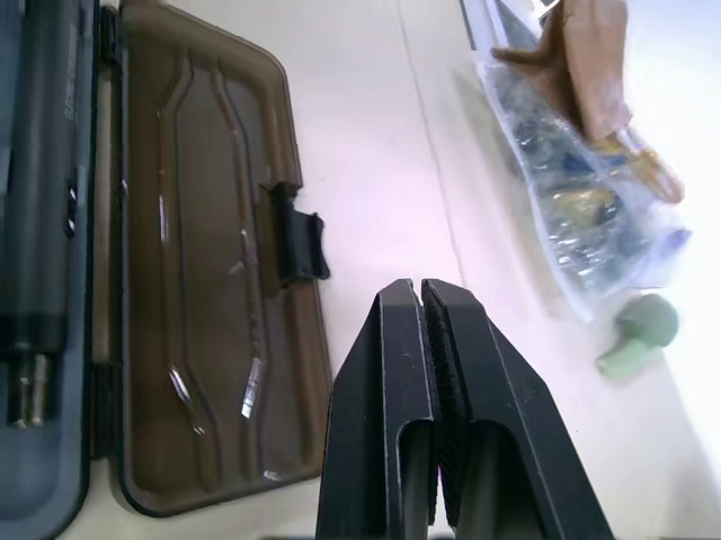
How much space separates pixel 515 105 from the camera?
0.40 metres

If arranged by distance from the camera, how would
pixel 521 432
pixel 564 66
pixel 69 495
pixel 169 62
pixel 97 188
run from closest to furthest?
pixel 521 432
pixel 69 495
pixel 97 188
pixel 169 62
pixel 564 66

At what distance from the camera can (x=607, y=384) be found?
396 mm

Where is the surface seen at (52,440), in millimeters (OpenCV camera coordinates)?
(-81, 46, 115)

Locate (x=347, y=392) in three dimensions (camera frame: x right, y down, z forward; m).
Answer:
(-0.002, 0.018, 0.065)

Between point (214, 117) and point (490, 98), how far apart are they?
0.29m

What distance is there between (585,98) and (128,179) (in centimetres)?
35.2

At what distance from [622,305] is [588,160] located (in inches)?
6.72

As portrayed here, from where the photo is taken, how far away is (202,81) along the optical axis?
20.3 cm

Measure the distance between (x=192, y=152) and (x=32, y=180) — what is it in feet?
0.20

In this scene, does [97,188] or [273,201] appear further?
[273,201]

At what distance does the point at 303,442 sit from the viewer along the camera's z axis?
0.17 meters

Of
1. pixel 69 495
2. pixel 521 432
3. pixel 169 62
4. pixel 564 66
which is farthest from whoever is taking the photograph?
pixel 564 66

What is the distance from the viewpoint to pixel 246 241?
191mm

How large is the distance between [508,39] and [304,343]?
371 millimetres

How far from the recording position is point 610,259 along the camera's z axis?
0.39 metres

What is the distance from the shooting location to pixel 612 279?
1.290 feet

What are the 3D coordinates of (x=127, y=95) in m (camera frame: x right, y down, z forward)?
(-0.091, -0.068, 0.172)

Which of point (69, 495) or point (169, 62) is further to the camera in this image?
point (169, 62)

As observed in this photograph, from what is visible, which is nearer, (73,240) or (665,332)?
(73,240)

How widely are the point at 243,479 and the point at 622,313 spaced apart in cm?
43.7

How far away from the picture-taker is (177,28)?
0.20 metres

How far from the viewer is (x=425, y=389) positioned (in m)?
0.06
